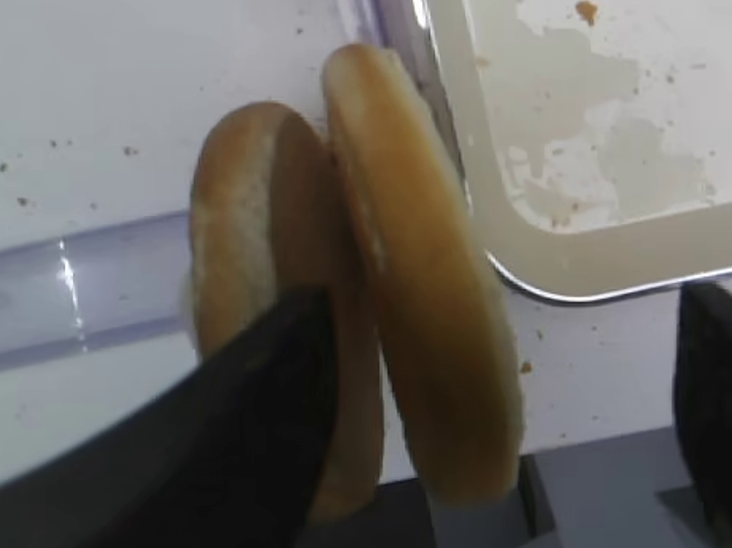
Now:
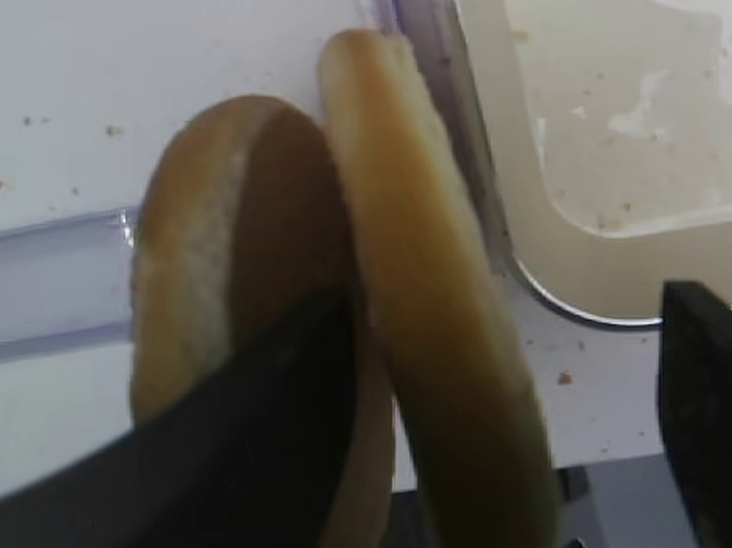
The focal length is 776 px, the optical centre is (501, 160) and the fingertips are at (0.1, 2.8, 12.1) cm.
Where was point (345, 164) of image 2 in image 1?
[352, 133]
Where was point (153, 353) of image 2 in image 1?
[215, 275]
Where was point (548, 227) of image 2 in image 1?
[509, 225]
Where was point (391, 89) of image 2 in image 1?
[386, 79]
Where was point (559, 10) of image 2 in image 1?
[514, 41]
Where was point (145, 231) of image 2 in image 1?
[195, 194]
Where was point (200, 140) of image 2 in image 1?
[237, 125]
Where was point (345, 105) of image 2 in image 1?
[349, 90]
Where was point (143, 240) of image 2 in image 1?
[194, 200]
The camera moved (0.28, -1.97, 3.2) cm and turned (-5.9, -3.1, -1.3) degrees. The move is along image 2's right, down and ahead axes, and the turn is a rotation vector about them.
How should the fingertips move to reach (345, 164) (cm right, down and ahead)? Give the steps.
In image 1: (352, 133)
Lens distortion: small
Without the rotation = (352, 133) rotated by (5.9, 3.1, 1.3) degrees = (396, 50)
Parallax in y = 50 - 164 = -114 px
Pixels from centre = 50 - 160 = -110 px
Depth = (focal length * move down - pixels from centre * move ahead) / parallax = (776 * (-1.97) - (-110) * 3.2) / (-114) = (-1528.72 - (-352)) / (-114) = -1176.72 / (-114) = 10.3 cm
Right of the camera = (x - centre x) * depth / focal length = (345 - 501) * 10.3 / 776 = -2.1 cm
Down from the camera = (y - centre y) * depth / focal length = (164 - 160) * 10.3 / 776 = 0.1 cm
Offset = (right, down, depth) - fingertips = (-2.1, 0.1, 10.3) - (0.1, 2.8, 12.1) = (-2.2, -2.7, -1.8) cm
Would closing now pinch that exact spot? no
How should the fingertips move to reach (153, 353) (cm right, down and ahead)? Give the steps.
In image 1: (215, 275)
Lens distortion: small
Without the rotation = (215, 275) rotated by (5.9, 3.1, 1.3) degrees = (263, 187)
Parallax in y = 187 - 353 = -166 px
Pixels from centre = 187 - 160 = 27 px
Depth = (focal length * move down - pixels from centre * move ahead) / parallax = (776 * (-1.97) - 27 * 3.2) / (-166) = (-1528.72 - 86.4) / (-166) = -1615.12 / (-166) = 9.7 cm
Right of the camera = (x - centre x) * depth / focal length = (153 - 501) * 9.7 / 776 = -4.3 cm
Down from the camera = (y - centre y) * depth / focal length = (353 - 160) * 9.7 / 776 = 2.4 cm
Offset = (right, down, depth) - fingertips = (-4.3, 2.4, 9.7) - (0.1, 2.8, 12.1) = (-4.4, -0.4, -2.4) cm
Would closing now pinch that exact spot? maybe
